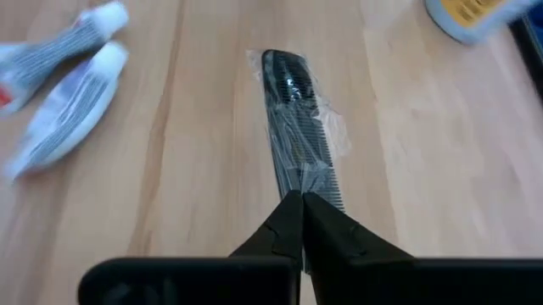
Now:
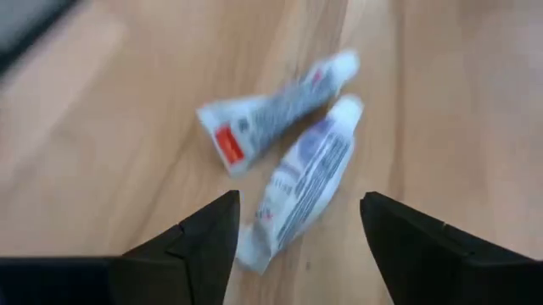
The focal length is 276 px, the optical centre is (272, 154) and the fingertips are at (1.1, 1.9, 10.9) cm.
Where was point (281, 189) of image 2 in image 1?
[40, 120]
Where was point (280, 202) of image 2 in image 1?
[38, 130]
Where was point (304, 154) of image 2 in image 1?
[63, 91]
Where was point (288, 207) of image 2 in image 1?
[45, 134]
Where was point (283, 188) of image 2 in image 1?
[43, 119]
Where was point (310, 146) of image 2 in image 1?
[72, 84]
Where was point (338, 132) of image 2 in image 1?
[97, 73]
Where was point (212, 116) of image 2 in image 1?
out of view
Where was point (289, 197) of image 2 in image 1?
[50, 126]
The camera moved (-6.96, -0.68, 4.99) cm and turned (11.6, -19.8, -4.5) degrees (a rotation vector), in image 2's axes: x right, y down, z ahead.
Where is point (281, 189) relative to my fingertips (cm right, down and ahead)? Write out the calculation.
In image 1: (40, 120)
Lens distortion: small
With the camera's turn undone = (40, 120) rotated by (-11.6, 19.8, 4.5) degrees = (172, 166)
Disparity in x = 172 − 281 = -109 px
Pixels from centre = 172 − 272 = -100 px
Depth = (focal length × move right − pixels from centre × move ahead) ÷ disparity = (276 × (-6.96) − (-100) × 4.99) ÷ (-109) = (-1920.96 − (-499)) ÷ (-109) = -1421.96 ÷ (-109) = 13.0 cm
Right of the camera = (x − centre x) × depth ÷ focal length = (281 − 272) × 13.0 ÷ 276 = 0.4 cm
Down from the camera = (y − centre y) × depth ÷ focal length = (189 − 154) × 13.0 ÷ 276 = 1.6 cm
From the fingertips = (right, down, depth) − fingertips = (0.4, 1.6, 13.0) − (1.1, 1.9, 10.9) = (-0.7, -0.3, 2.1) cm
Is that point where the fingertips would close? no
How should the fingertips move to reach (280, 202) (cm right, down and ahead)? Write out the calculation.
In image 1: (38, 130)
Lens distortion: small
With the camera's turn undone = (38, 130) rotated by (-11.6, 19.8, 4.5) degrees = (169, 174)
Disparity in x = 169 − 280 = -111 px
Pixels from centre = 169 − 272 = -103 px
Depth = (focal length × move right − pixels from centre × move ahead) ÷ disparity = (276 × (-6.96) − (-103) × 4.99) ÷ (-111) = (-1920.96 − (-513.97)) ÷ (-111) = -1406.99 ÷ (-111) = 12.7 cm
Right of the camera = (x − centre x) × depth ÷ focal length = (280 − 272) × 12.7 ÷ 276 = 0.4 cm
Down from the camera = (y − centre y) × depth ÷ focal length = (202 − 154) × 12.7 ÷ 276 = 2.2 cm
From the fingertips = (right, down, depth) − fingertips = (0.4, 2.2, 12.7) − (1.1, 1.9, 10.9) = (-0.7, 0.3, 1.8) cm
Is that point where the fingertips would close? no
